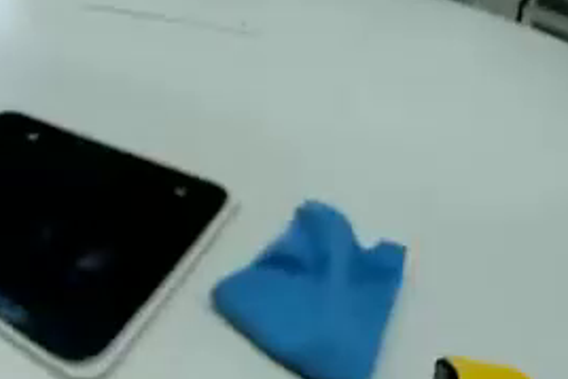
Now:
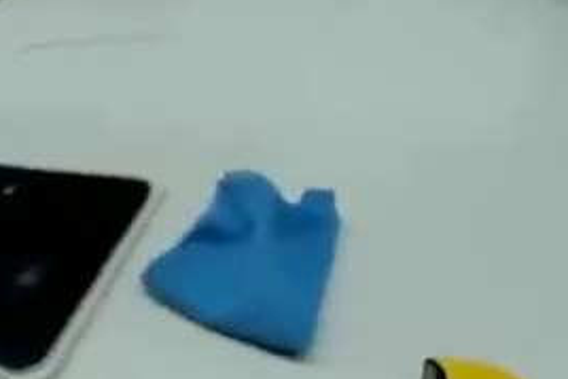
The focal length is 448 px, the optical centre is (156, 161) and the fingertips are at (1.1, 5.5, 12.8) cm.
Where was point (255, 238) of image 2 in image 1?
[328, 276]
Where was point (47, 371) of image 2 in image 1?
[101, 368]
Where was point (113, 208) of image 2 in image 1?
[187, 209]
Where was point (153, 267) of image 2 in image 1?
[224, 284]
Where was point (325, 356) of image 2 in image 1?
out of view
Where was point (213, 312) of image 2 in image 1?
[277, 342]
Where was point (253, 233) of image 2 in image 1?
[326, 271]
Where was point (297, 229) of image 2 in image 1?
[368, 276]
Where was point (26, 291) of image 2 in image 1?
[86, 276]
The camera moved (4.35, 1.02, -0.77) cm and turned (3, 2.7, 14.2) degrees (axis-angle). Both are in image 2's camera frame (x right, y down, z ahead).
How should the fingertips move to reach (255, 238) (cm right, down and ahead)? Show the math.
Same point in image 1: (328, 276)
Lens distortion: too large to triangulate
Depth by eye ≈ 23.0 cm
Right of the camera ≈ 5.2 cm
Down from the camera ≈ 4.1 cm
From the fingertips = (right, down, depth) − fingertips = (5.2, 4.1, 23.0) − (1.1, 5.5, 12.8) = (4.1, -1.4, 10.2) cm
Would the fingertips close on that exact spot? no
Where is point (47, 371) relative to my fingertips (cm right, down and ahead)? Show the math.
Same point in image 1: (101, 368)
Lens distortion: too large to triangulate
Depth by eye ≈ 19.3 cm
Right of the camera ≈ -5.2 cm
Down from the camera ≈ 10.0 cm
From the fingertips = (right, down, depth) − fingertips = (-5.2, 10.0, 19.3) − (1.1, 5.5, 12.8) = (-6.3, 4.5, 6.5) cm
Would the fingertips close on that exact spot? no
